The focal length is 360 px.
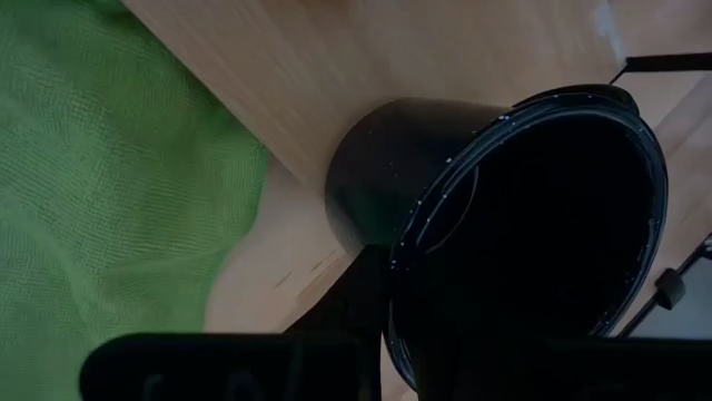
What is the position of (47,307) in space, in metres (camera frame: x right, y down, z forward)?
(-0.157, 0.052, 0.180)

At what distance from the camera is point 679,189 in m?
0.378

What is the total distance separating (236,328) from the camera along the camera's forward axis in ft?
0.792

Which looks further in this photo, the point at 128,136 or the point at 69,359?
the point at 69,359

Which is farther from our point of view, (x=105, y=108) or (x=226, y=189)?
(x=226, y=189)

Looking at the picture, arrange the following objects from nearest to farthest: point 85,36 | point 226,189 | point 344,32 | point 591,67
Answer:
point 85,36 < point 344,32 < point 226,189 < point 591,67

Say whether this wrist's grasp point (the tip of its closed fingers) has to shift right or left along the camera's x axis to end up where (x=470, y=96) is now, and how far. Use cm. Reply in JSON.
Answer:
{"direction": "right", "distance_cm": 5.4}

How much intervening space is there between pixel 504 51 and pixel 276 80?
13.2 centimetres

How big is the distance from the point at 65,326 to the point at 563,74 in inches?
12.71

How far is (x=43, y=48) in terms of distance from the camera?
5.19 inches

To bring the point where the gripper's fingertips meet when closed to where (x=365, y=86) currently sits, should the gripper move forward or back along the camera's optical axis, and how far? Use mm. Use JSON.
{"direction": "forward", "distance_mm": 71}

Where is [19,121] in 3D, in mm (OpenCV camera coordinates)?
(-134, -32, 141)

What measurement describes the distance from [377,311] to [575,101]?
7.9 centimetres

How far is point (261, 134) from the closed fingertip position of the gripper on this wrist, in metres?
0.097

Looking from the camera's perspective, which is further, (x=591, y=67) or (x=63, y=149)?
(x=591, y=67)

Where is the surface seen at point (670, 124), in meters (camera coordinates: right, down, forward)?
(0.299, -0.076, 0.342)

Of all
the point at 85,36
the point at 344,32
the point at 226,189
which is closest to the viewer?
the point at 85,36

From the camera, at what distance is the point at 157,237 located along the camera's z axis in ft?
0.588

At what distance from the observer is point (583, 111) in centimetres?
9.9

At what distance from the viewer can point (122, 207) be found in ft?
0.524

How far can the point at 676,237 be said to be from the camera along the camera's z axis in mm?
403

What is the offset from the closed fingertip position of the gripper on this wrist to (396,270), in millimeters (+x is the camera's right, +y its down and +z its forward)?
(0, -2, -16)

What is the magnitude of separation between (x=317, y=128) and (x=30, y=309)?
6.61 inches

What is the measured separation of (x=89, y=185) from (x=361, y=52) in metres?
0.134

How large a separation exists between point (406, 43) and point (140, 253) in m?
0.170

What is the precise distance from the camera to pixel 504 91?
21.4 centimetres

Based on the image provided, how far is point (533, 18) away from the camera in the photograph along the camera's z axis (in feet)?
0.677
